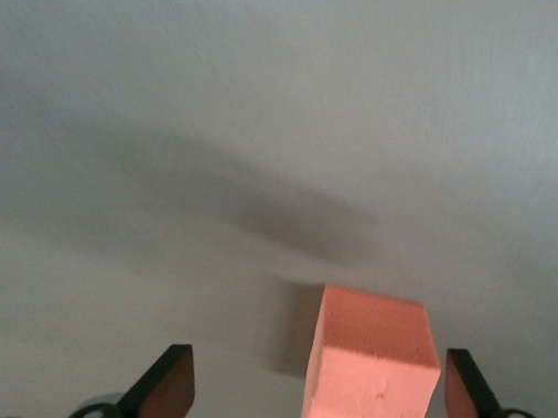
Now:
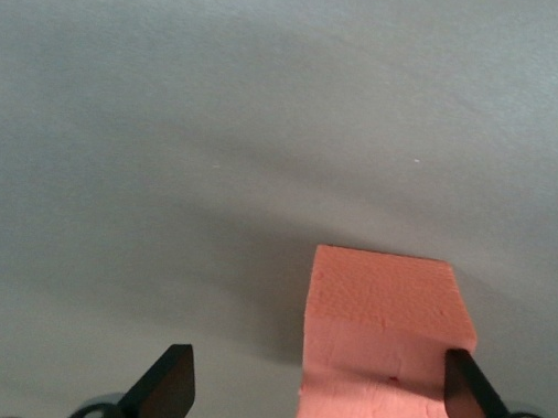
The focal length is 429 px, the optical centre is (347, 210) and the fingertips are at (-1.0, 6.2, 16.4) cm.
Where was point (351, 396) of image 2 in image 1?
[348, 406]
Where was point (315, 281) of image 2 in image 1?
[323, 316]
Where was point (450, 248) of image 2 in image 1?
[426, 294]
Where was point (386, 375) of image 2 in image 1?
[375, 393]
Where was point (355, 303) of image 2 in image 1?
[354, 337]
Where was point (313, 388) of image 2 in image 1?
[321, 399]
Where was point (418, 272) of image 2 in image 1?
[402, 314]
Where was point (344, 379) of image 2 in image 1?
[344, 394]
